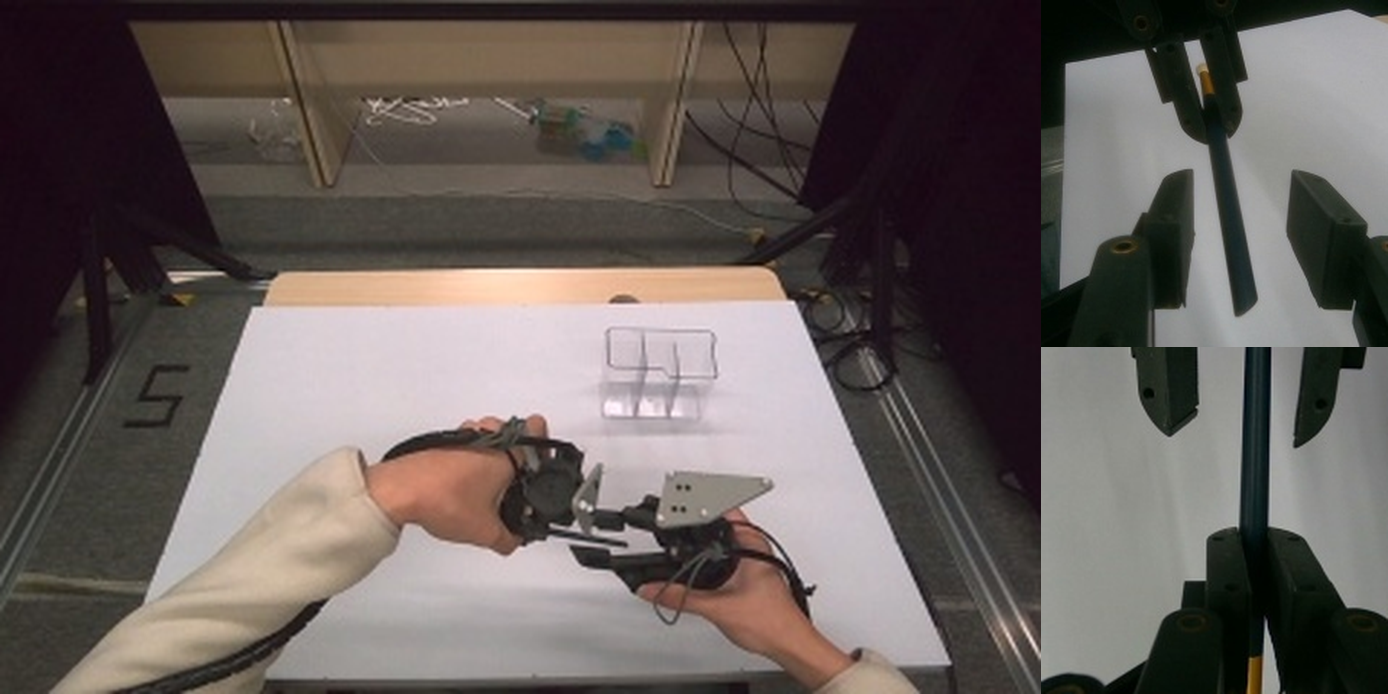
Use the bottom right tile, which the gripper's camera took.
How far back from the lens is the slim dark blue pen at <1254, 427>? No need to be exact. 0.09 metres
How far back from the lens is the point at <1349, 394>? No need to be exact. 0.20 metres
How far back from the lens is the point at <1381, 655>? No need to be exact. 0.06 metres
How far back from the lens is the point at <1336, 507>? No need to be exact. 0.20 metres
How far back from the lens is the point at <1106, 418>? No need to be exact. 0.22 metres
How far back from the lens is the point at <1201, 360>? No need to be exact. 0.21 metres
